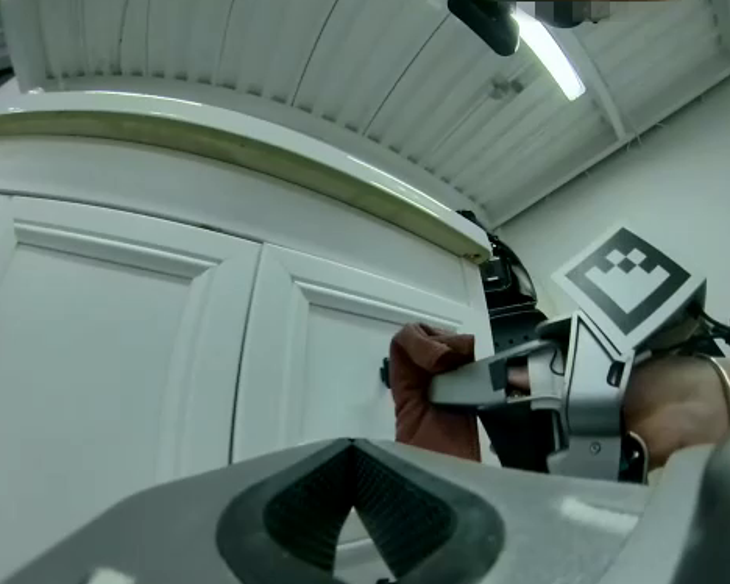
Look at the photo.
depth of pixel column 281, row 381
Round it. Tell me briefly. Close to 17cm.
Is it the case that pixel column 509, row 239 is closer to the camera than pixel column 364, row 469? No.
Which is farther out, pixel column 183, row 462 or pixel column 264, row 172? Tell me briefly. Pixel column 264, row 172, by depth.
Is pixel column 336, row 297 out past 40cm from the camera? No.
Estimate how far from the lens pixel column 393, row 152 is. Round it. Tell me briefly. 232cm or so.
